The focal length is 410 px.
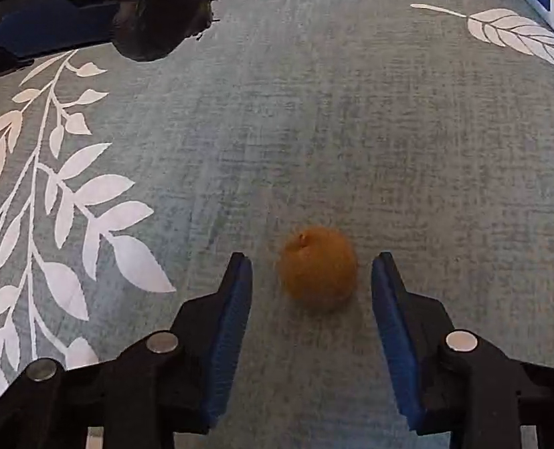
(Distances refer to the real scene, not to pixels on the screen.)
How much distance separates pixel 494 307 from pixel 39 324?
0.19 m

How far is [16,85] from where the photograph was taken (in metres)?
0.28

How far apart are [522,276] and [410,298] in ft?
0.20

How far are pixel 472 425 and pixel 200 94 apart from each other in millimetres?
203

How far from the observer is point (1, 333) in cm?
17.2

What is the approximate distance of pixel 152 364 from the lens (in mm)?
77

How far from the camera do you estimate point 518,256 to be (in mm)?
130

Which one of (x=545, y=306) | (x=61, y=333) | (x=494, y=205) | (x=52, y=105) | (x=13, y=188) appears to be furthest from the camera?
(x=52, y=105)

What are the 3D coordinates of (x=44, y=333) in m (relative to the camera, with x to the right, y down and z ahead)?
(-0.108, 0.054, 0.167)

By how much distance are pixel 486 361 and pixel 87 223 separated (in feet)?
0.60

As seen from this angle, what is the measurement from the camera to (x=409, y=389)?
0.246ft

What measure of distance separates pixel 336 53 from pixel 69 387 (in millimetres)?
195

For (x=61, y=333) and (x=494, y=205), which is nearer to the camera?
(x=494, y=205)

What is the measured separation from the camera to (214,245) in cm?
16.8

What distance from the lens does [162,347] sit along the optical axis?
82 mm

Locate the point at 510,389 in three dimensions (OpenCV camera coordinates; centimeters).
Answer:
(4.2, 3.2, 6.3)

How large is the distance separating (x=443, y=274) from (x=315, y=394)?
0.199 ft

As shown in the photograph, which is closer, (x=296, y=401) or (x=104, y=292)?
(x=296, y=401)

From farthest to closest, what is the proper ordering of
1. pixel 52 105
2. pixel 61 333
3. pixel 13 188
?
pixel 52 105, pixel 13 188, pixel 61 333

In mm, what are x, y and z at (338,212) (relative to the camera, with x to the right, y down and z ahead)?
(24, -4, 160)

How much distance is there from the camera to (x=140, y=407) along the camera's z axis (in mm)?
66

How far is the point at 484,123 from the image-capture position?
15.9cm
